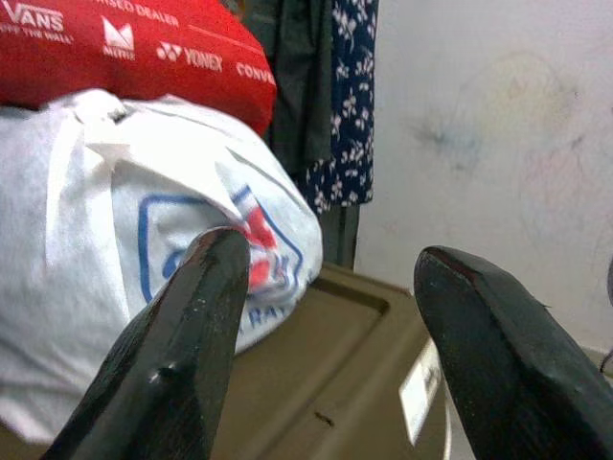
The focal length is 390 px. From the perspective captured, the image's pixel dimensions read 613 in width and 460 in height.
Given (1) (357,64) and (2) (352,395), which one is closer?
(2) (352,395)

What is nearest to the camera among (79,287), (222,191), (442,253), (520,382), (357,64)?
(520,382)

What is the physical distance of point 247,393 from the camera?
0.30 metres

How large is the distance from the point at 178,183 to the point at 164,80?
141 mm

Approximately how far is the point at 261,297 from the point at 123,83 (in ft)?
0.70

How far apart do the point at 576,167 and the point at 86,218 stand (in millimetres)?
1354

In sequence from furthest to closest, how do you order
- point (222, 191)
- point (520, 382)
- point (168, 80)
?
1. point (168, 80)
2. point (222, 191)
3. point (520, 382)

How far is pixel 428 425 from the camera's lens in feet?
1.21

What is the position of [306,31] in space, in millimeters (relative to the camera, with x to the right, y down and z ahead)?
(-6, -439, 857)

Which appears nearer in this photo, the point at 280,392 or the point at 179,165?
the point at 179,165

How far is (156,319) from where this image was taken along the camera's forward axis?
65 millimetres

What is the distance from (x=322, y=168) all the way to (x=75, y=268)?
34.24 inches

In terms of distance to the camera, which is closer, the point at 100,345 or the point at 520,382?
the point at 520,382

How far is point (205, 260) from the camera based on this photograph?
80 mm

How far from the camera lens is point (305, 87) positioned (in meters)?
0.88

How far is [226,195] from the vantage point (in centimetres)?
28.1

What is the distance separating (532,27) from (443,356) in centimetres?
135.7

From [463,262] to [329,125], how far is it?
833mm

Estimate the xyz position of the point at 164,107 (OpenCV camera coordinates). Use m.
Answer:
(-0.130, -0.110, 0.350)

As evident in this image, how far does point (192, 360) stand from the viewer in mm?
61

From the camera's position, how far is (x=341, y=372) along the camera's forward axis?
312 millimetres

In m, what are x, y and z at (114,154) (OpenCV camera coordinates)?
(-0.128, -0.050, 0.256)

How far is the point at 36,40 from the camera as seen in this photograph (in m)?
0.27
